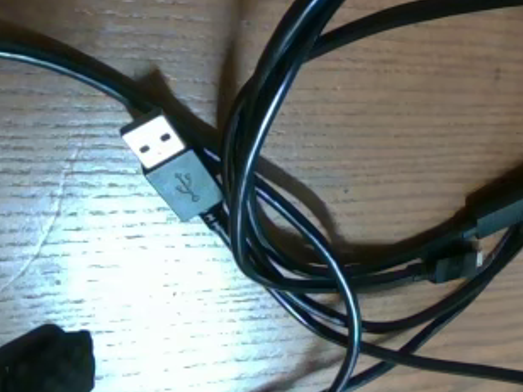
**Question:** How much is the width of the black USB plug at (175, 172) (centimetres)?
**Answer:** around 1.4 cm

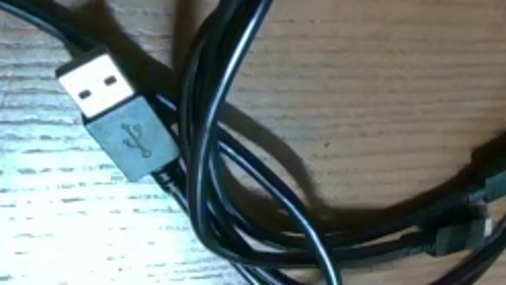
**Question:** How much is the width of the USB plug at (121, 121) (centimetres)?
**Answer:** around 1.4 cm

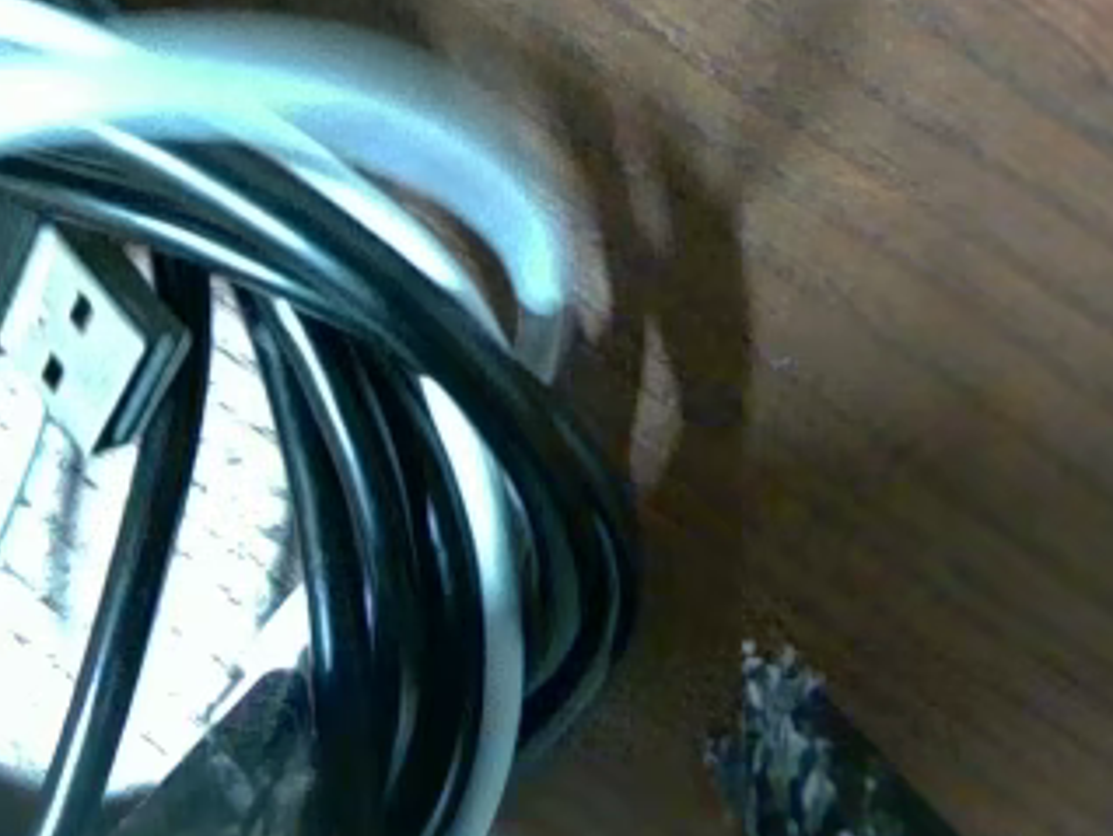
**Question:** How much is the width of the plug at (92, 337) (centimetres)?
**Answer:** around 1.6 cm

